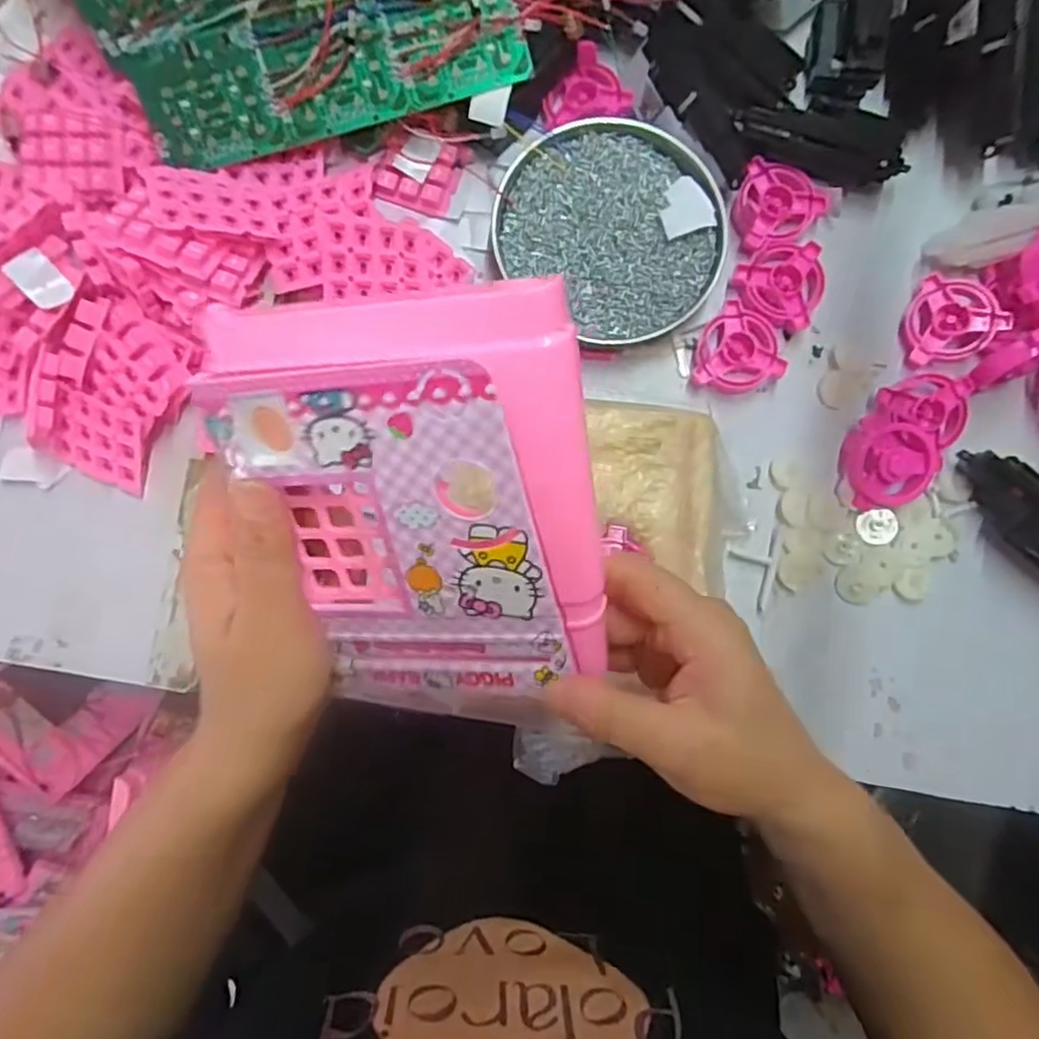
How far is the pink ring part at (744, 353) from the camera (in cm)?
40.1
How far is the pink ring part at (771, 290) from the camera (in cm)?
40.3
